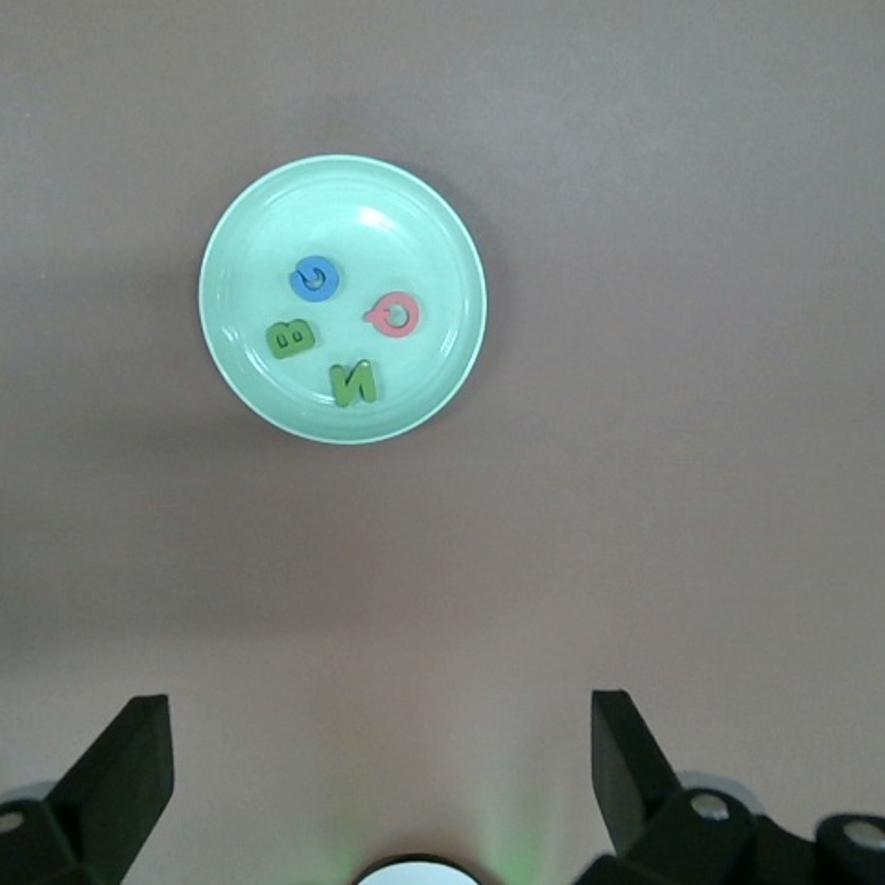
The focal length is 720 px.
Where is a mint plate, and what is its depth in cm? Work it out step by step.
Pixel: (249, 377)
Edges: (198, 299), (487, 299)
Size in the image = 487 - 198 = 289 px
Physical size ≈ 19.8 cm
Distance = focal length · physical size / size in the image = 720 · 19.8 / 289 = 49.3 cm
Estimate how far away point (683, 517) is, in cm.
57.1
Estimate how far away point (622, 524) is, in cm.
57.2
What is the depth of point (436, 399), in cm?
51.7
